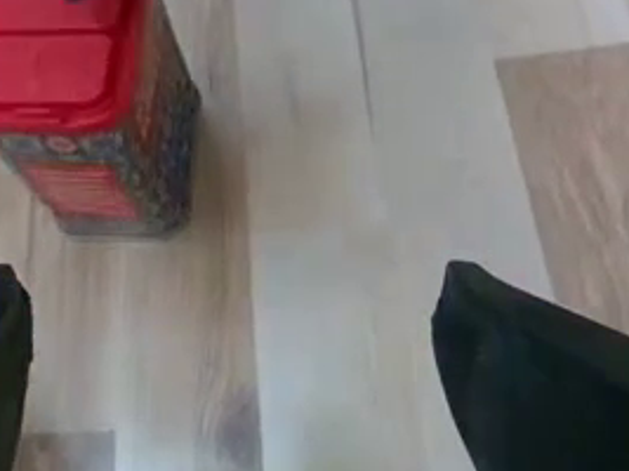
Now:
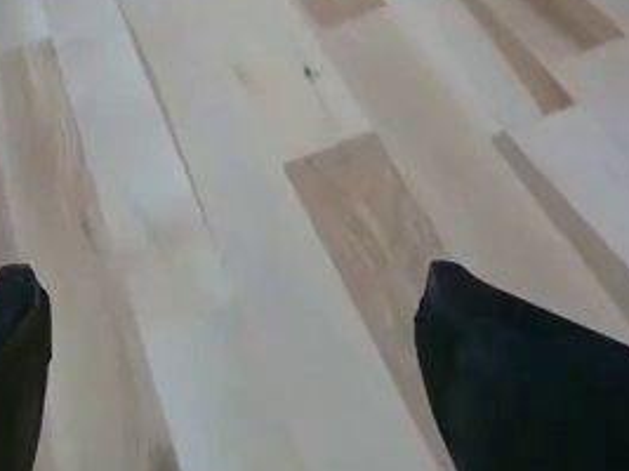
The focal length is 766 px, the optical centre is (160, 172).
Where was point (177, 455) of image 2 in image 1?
[259, 400]
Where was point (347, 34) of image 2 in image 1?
out of view
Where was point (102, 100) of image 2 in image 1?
out of view
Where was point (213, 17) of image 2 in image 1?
out of view
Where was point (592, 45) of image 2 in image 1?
out of view
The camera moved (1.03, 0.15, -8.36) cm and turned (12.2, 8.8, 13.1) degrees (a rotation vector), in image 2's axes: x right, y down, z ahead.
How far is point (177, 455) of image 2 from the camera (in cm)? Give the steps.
Same point in image 1: (259, 400)
Lens distortion: small
Without the rotation = (259, 400) rotated by (-12.2, -8.8, -13.1) degrees = (217, 569)
Disparity in y = 569 - 455 = 114 px
Pixels from centre = 569 - 172 = 397 px
Depth = (focal length * move down - pixels from centre * move ahead) / disparity = (766 * 0.15 - 397 * (-8.36)) / 114 = (114.9 - (-3318.92)) / 114 = 3433.82 / 114 = 30.1 cm
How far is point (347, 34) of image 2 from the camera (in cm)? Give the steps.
Same point in image 1: out of view, so can't triangulate
Depth ≈ 40.6 cm
